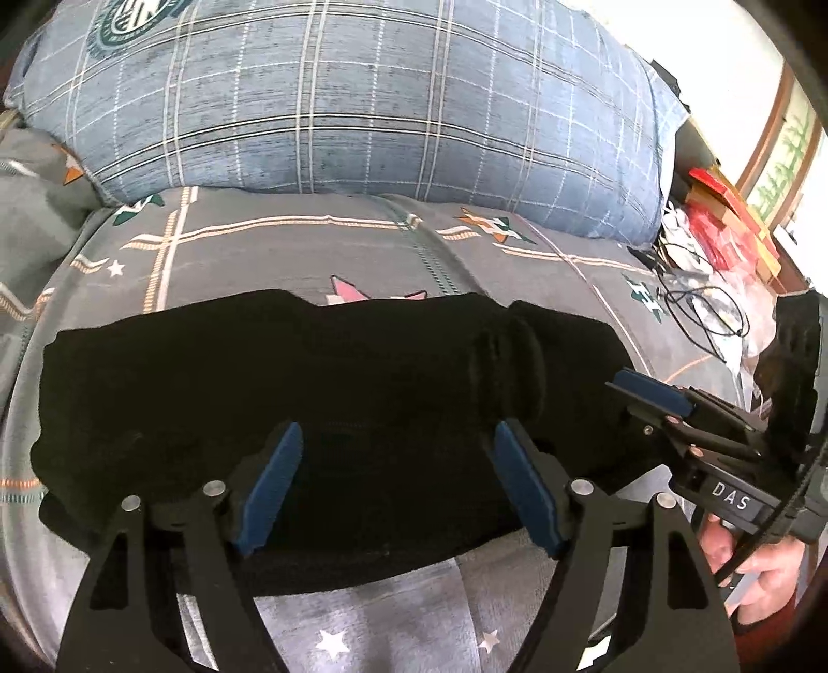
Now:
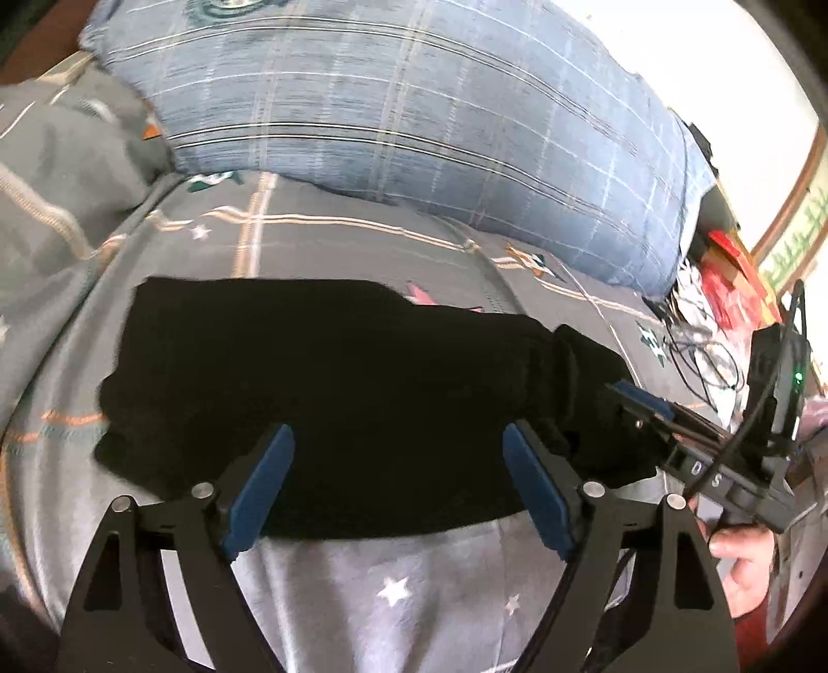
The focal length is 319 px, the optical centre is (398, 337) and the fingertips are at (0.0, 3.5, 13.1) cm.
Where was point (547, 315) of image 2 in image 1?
[512, 285]
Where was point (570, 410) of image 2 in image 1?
[538, 409]
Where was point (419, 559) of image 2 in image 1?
[354, 612]
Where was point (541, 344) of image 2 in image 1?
[494, 326]
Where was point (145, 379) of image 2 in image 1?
[72, 434]
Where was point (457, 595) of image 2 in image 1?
[413, 642]
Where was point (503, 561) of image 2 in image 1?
[467, 600]
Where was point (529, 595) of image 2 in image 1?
[507, 630]
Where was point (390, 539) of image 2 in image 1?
[320, 591]
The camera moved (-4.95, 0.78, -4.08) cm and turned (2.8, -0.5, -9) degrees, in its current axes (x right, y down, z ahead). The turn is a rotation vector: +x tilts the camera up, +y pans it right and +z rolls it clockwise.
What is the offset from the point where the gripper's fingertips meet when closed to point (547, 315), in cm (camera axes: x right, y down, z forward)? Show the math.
In image 1: (512, 285)
Lens distortion: too large to triangulate
Depth ≈ 31.9 cm
Right of the camera ≈ 16.2 cm
Down from the camera ≈ -2.4 cm
From the fingertips = (right, down, depth) - fingertips = (16.2, -2.4, 31.9) - (0.0, 3.5, 13.1) = (16.2, -5.9, 18.8) cm
Between the fingers? no
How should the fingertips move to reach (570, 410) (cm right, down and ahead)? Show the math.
In image 1: (538, 409)
Lens distortion: too large to triangulate
Depth ≈ 18.8 cm
Right of the camera ≈ 11.5 cm
Down from the camera ≈ 4.9 cm
From the fingertips = (right, down, depth) - fingertips = (11.5, 4.9, 18.8) - (0.0, 3.5, 13.1) = (11.5, 1.4, 5.7) cm
Between the fingers? no
